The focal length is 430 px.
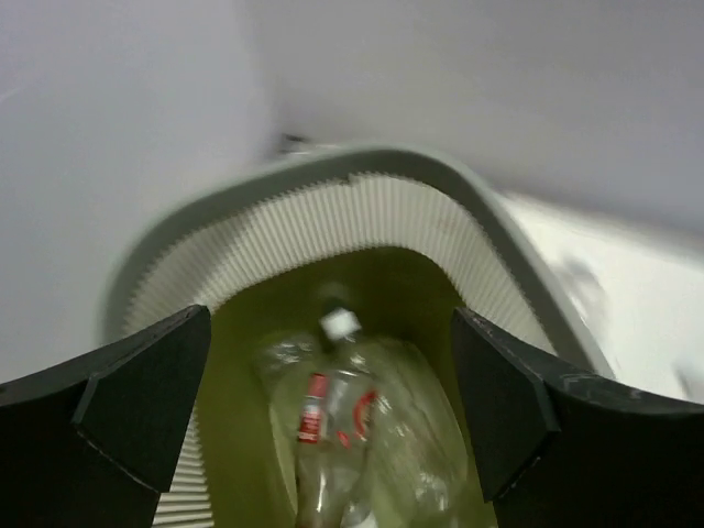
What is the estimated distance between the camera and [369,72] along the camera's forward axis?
1.813 feet

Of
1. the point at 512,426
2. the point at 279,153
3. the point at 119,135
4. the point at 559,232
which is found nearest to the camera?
the point at 512,426

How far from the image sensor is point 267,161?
71.2 cm

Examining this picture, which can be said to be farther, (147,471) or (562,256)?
(562,256)

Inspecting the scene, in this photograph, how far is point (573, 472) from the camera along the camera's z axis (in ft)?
0.23

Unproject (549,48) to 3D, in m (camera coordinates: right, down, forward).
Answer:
(0.208, -0.222, 0.433)

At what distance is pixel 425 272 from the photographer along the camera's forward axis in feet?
1.14

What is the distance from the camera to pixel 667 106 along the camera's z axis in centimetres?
43.0

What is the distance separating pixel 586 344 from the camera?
211 mm

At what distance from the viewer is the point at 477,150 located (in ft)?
1.92

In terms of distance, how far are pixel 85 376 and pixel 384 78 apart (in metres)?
0.55

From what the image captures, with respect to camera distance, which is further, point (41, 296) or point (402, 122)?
point (402, 122)

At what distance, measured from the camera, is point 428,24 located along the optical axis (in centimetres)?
46.6

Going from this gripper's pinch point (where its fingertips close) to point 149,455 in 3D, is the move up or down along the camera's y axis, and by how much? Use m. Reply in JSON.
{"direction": "down", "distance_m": 0.029}

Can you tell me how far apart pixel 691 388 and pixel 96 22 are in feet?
2.27

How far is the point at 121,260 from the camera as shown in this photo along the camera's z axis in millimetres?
264

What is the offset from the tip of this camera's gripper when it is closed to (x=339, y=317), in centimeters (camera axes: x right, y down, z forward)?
(0.1, 3.2, 28.2)

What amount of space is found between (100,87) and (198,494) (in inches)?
14.14

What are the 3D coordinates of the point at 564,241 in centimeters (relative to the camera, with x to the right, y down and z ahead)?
(29.1, -3.5, 56.5)

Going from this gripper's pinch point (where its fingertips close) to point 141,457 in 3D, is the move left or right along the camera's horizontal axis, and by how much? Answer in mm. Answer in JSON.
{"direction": "left", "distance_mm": 43}

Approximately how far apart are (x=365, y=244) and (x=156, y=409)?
0.25 metres

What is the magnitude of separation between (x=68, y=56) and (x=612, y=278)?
2.041ft

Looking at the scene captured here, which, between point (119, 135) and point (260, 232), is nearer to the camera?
point (260, 232)

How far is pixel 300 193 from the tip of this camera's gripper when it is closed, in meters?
0.17

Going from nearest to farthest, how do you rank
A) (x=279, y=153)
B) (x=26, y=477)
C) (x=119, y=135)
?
(x=26, y=477) < (x=119, y=135) < (x=279, y=153)

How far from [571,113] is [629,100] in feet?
0.18

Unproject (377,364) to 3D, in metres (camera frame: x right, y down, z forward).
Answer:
(0.035, 0.099, 0.445)
